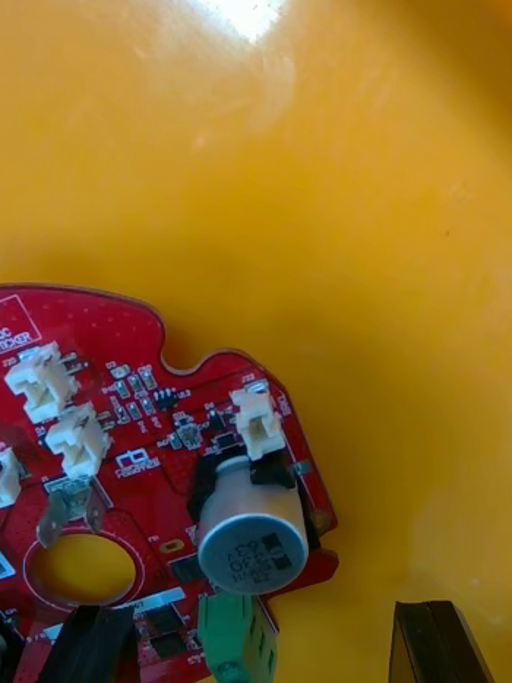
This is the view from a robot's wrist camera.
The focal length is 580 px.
need distance the spot at pixel x=228, y=202 to the spot at pixel x=179, y=509
(1) 0.5 inches (2) 4.0 inches (3) 1.0 inches (4) 2.1 inches

4

Where along the depth axis is the spot at pixel x=430, y=373, counting from the camera?
(1) 3.9 inches (2) 2.0 inches (3) 7.8 inches

1

How far back from the lens is the spot at pixel x=24, y=515?
(1) 3.8 inches (2) 6.1 inches

1

How far from the camera would you say the spot at pixel x=509, y=680 is?
(1) 1.0 inches (2) 2.2 inches (3) 10.0 inches (4) 4.7 inches

4

Depth of the spot at pixel x=37, y=319 from the viewer?
(1) 5.8 inches (2) 1.0 inches (3) 3.2 inches (4) 1.8 inches

3

Find the depth of the spot at pixel x=179, y=509.
(1) 7.0 inches (2) 3.9 inches (3) 12.8 inches

2

